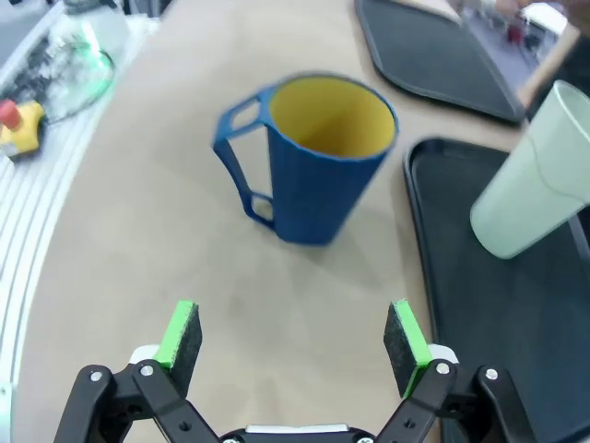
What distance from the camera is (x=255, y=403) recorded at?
20.9 centimetres

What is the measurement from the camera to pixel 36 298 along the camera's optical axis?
0.217 metres

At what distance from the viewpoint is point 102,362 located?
0.674 feet

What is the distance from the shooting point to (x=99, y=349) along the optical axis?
0.209m

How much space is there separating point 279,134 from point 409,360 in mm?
122

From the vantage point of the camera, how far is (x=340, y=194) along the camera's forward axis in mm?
196

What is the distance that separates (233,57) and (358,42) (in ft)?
0.635

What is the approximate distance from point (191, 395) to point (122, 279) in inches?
4.16

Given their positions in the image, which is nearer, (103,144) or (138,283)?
(138,283)

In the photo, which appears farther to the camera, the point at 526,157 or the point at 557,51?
the point at 557,51

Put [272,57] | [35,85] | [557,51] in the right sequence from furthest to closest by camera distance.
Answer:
1. [35,85]
2. [557,51]
3. [272,57]

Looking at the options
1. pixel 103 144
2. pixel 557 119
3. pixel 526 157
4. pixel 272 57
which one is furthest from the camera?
pixel 272 57

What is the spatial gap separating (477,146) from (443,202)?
10.0 cm

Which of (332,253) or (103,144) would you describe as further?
(103,144)

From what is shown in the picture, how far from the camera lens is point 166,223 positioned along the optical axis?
267 mm

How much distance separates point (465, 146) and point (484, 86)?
20.0 centimetres

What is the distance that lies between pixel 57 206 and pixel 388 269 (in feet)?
1.554

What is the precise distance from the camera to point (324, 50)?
420 mm

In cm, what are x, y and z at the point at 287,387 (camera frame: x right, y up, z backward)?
(-0.6, -11.0, -21.8)

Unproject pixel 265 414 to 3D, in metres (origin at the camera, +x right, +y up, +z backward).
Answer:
(-0.021, -0.127, -0.206)

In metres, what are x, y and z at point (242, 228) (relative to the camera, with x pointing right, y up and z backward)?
(-0.044, 0.002, -0.273)

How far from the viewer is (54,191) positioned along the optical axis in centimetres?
43.0

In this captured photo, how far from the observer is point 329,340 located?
0.238 meters
